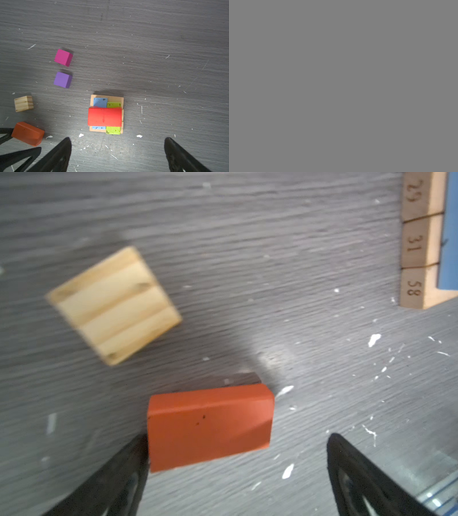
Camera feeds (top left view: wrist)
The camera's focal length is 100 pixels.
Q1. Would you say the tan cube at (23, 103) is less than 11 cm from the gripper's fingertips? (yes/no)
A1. no

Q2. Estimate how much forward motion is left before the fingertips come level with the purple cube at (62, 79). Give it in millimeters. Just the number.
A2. 144

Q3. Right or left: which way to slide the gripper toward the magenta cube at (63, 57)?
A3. left

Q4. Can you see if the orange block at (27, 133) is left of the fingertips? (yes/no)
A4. yes

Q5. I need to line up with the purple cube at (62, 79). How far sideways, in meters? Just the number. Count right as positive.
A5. -0.126

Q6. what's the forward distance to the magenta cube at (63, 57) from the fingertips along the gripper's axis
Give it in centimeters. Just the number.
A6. 16.9

